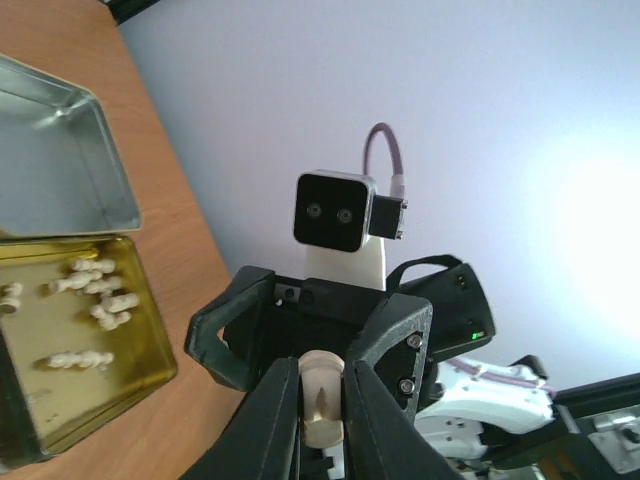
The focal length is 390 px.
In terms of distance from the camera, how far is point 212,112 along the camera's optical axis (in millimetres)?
763

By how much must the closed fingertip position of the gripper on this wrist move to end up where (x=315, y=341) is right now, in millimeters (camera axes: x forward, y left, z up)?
(118, 2, -20)

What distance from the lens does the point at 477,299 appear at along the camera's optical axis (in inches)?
10.32

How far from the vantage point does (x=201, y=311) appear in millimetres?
156

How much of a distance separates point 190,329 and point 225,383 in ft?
0.18

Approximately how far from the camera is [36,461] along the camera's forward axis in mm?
280

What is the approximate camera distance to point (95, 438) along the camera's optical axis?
0.37m

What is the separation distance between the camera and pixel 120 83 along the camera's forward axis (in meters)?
0.63

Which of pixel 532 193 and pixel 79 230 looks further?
pixel 532 193

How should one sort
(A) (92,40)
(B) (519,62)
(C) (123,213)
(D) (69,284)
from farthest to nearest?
(B) (519,62) > (A) (92,40) > (C) (123,213) > (D) (69,284)

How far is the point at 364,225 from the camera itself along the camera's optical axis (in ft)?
0.70

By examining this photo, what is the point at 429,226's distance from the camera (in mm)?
731

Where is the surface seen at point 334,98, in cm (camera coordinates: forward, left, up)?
(72.2, -3.2, 26.3)

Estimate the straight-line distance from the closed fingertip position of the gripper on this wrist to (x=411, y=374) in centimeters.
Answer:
10.4

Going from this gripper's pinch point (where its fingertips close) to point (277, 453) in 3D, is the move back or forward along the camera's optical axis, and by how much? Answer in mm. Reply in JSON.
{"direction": "back", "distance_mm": 39}

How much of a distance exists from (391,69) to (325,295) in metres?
0.60

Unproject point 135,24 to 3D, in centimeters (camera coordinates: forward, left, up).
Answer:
(75.4, 35.4, 42.2)

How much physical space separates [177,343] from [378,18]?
626 millimetres

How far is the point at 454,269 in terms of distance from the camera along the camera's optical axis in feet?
0.92

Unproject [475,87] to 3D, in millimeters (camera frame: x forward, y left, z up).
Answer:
(672, -274, 266)

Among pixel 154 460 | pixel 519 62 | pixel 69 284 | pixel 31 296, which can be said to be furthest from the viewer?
pixel 519 62

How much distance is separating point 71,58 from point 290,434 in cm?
65.6

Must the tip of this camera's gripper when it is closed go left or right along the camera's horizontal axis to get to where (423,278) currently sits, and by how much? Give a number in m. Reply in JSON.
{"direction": "right", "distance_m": 0.077}

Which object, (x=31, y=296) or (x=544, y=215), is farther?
(x=544, y=215)

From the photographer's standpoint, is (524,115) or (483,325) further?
(524,115)

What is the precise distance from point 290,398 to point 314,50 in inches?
29.19

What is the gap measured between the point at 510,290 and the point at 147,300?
62.5 cm
